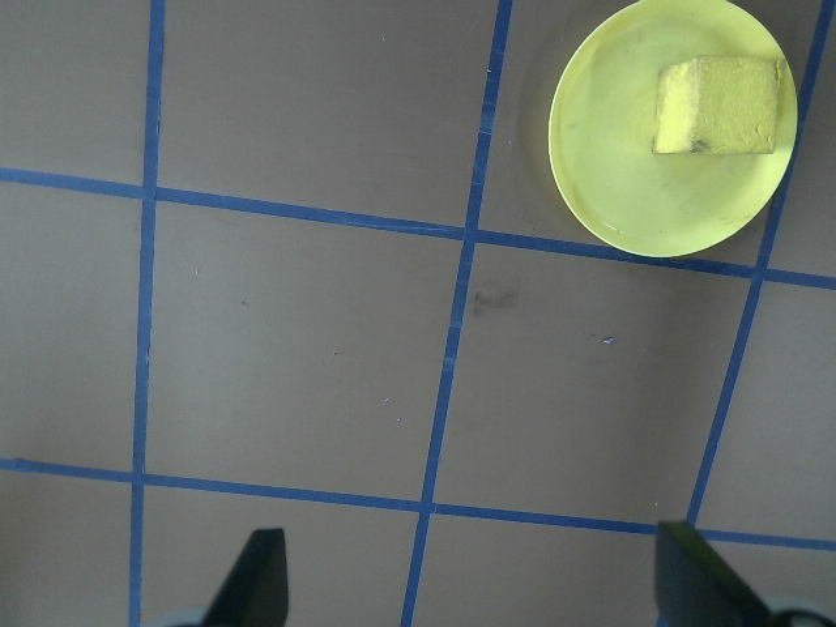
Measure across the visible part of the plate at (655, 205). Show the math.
True size ≈ 18.2 cm
Edge pixels: (549, 128), (796, 128)
Apparent size = 796 - 549 = 247 px
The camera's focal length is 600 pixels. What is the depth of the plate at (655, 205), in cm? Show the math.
Depth = focal length · true size / apparent size = 600 · 18.2 / 247 = 44.2 cm
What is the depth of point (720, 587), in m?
0.114
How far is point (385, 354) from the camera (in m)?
0.489
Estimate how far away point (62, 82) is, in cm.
42.9
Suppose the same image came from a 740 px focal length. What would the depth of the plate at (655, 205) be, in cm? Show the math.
Depth = focal length · true size / apparent size = 740 · 18.2 / 247 = 54.5 cm
